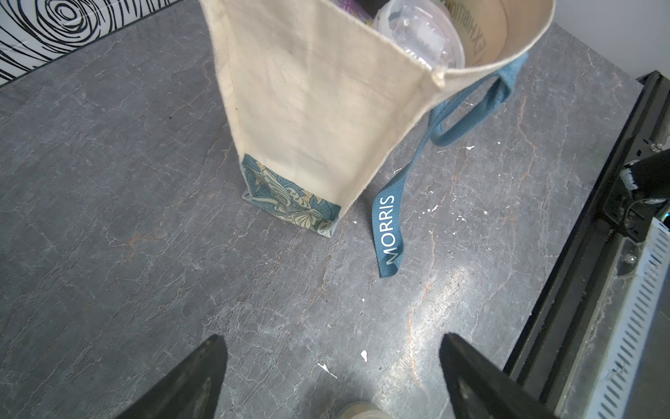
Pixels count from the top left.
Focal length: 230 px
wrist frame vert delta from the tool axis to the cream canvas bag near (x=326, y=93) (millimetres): 84 up
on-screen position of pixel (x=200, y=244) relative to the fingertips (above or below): above
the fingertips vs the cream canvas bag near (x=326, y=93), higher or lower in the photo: lower
